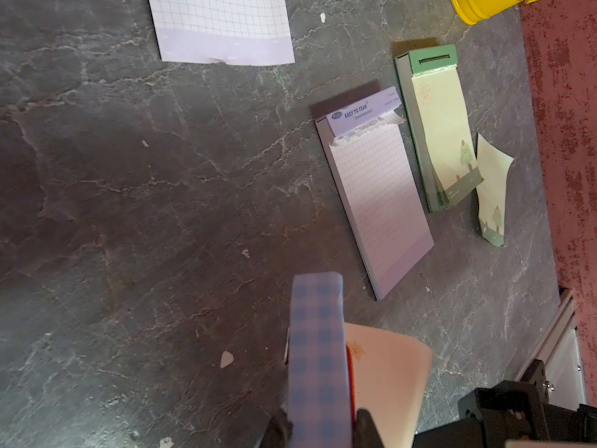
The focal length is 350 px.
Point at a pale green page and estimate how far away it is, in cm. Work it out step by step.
Location: (495, 161)
Edge pixels: (491, 243), (495, 148)
Span in pixels = sqrt((495 - 491)^2 + (243 - 148)^2) = 95 px
True span: about 12.0 cm
Depth = focal length * true span / span in pixels = 350 * 12.0 / 95 = 44.2 cm
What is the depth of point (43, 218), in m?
0.155
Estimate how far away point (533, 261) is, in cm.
54.7
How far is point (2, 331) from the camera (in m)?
0.145
